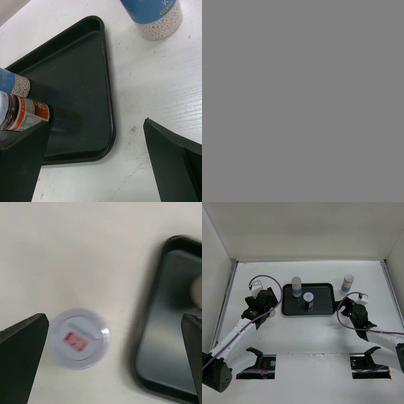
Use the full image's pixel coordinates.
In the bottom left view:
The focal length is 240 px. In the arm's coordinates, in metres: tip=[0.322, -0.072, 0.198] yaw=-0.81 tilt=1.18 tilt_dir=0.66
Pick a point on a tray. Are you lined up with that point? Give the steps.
Tray: at (168, 345)
Where the gripper would land if it went straight down: (96, 335)
Error right in the image ≈ 0.116 m
Error up in the image ≈ -0.003 m
Image right, in the arm's axes = (cos(yaw), sin(yaw)) = (cos(-0.81), sin(-0.81)) = (0.689, -0.724)
Image up, in the arm's axes = (-sin(yaw), cos(yaw)) = (0.724, 0.689)
Move = error right × image right + error up × image up = 0.116 × (0.689, -0.724) + (-0.003) × (0.724, 0.689) = (0.078, -0.086) m
New position = tip + move = (0.322, -0.072) + (0.078, -0.086) = (0.400, -0.158) m
Length of the move = √(0.078² + (-0.086)²) = 0.116 m
Lined up (within 0.02 m)? 0.116 ≥ 0.02, so no
